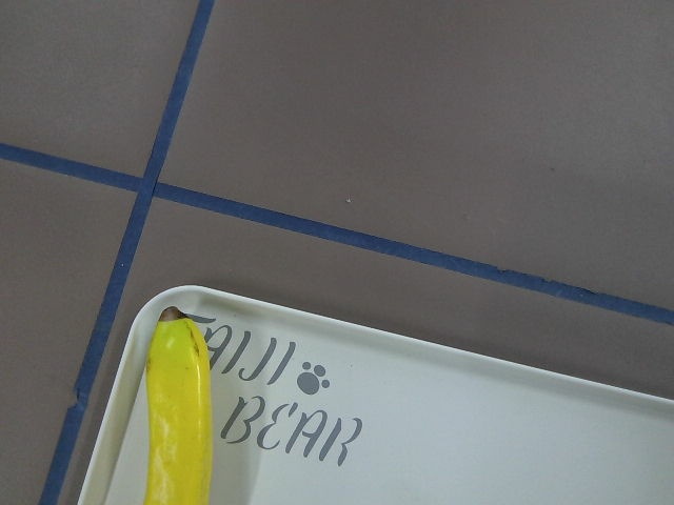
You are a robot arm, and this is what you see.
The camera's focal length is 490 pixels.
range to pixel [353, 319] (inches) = 12.2
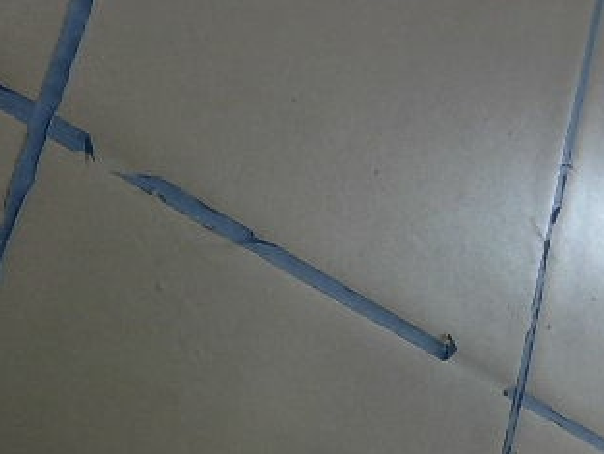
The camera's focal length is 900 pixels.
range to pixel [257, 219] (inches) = 17.6
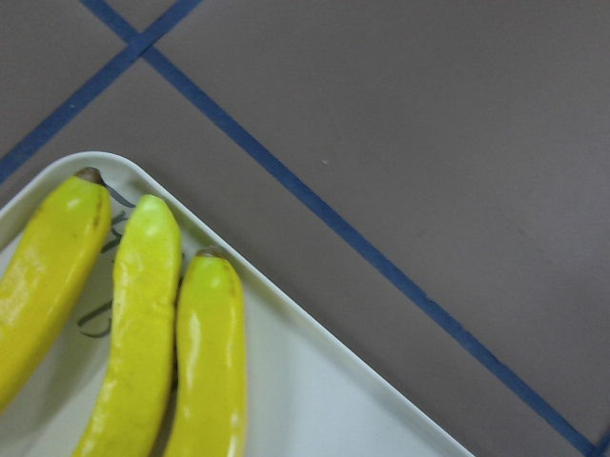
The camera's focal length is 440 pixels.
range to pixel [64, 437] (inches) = 9.3
